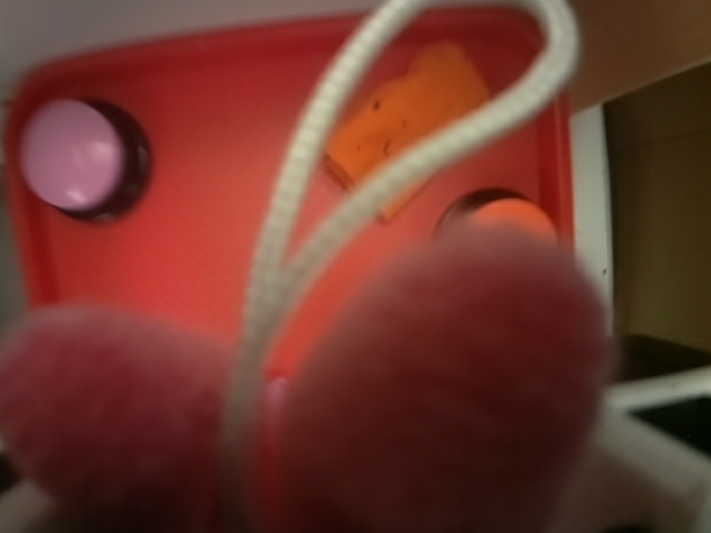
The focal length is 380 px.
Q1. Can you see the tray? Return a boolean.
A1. True

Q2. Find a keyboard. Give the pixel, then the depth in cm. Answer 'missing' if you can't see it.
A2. missing

